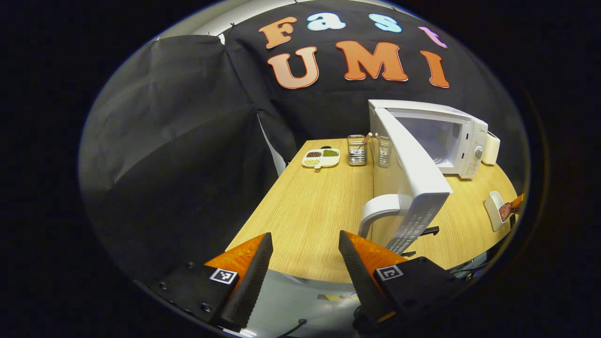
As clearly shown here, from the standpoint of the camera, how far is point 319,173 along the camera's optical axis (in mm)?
571

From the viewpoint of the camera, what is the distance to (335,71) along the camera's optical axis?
63.6 centimetres

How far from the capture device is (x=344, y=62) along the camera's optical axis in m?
0.577

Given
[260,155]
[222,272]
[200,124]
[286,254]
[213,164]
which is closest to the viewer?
[222,272]

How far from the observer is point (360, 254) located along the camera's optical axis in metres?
0.091

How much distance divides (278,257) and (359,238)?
0.242m

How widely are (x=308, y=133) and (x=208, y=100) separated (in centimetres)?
68.8

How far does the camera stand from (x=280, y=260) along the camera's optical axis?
0.272 meters

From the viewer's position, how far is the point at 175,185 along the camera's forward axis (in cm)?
46.7

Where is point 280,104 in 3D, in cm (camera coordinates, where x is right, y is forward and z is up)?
(-13.9, 93.8, 52.4)

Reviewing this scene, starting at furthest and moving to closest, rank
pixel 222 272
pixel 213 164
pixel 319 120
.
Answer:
pixel 319 120 → pixel 213 164 → pixel 222 272

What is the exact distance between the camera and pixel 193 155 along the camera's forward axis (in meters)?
0.547

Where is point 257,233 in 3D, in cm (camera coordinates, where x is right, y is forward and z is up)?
(-11.3, 35.4, -18.4)

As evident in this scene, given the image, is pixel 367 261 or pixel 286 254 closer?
pixel 367 261

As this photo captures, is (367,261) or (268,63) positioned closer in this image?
(367,261)

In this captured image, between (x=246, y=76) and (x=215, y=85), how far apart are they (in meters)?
0.273

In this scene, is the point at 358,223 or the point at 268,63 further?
the point at 268,63

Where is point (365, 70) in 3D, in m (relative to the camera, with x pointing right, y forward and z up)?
(0.353, 0.569, 0.618)

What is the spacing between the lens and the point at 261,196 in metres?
1.096

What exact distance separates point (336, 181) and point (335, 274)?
342 mm

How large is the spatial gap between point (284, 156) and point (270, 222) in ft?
2.834

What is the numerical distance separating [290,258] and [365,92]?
904 millimetres

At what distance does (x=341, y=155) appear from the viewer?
67.9 centimetres
